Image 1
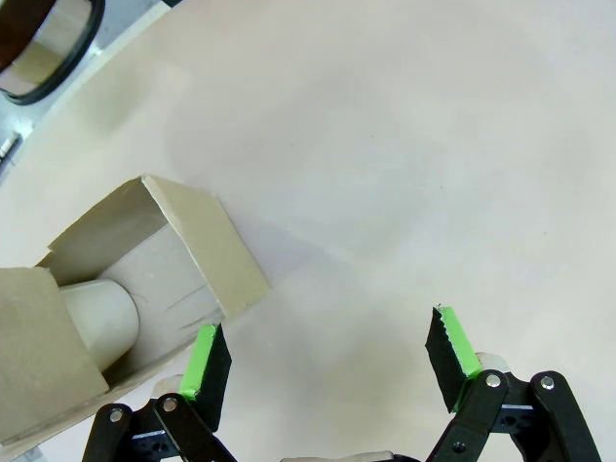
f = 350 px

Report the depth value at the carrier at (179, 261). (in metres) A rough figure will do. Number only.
0.25

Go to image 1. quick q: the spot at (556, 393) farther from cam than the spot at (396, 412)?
No.

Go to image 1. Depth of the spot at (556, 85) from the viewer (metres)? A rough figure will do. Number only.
0.22

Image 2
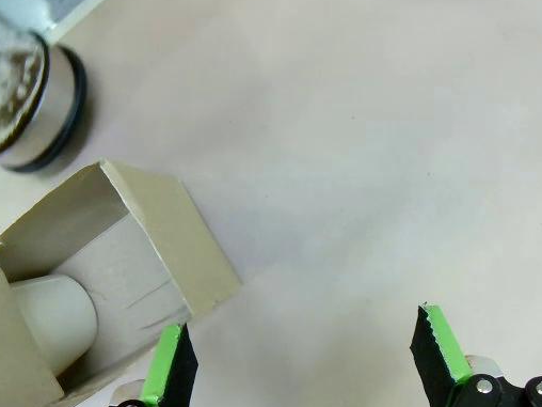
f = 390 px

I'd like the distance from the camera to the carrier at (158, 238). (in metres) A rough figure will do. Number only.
0.17

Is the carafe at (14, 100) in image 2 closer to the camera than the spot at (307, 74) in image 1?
Yes.

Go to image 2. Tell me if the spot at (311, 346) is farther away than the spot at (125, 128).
No.

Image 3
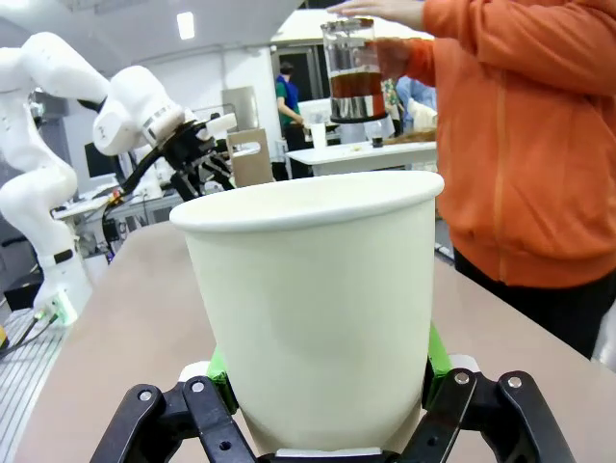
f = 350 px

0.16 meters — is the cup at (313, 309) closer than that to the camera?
Yes.

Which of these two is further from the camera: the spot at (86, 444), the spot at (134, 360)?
spot at (134, 360)

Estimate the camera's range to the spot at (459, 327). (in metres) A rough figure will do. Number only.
0.37

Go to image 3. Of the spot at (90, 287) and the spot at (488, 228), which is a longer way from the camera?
spot at (90, 287)

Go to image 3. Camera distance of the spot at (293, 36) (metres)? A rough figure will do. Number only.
5.75

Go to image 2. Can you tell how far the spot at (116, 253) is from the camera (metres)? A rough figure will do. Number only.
0.25

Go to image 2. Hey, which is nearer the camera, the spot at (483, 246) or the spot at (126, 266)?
spot at (483, 246)

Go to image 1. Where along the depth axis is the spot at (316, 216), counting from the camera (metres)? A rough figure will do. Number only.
0.24

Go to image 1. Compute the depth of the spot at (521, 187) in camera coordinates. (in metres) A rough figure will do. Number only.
0.22

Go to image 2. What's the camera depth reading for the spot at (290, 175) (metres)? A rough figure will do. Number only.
0.24

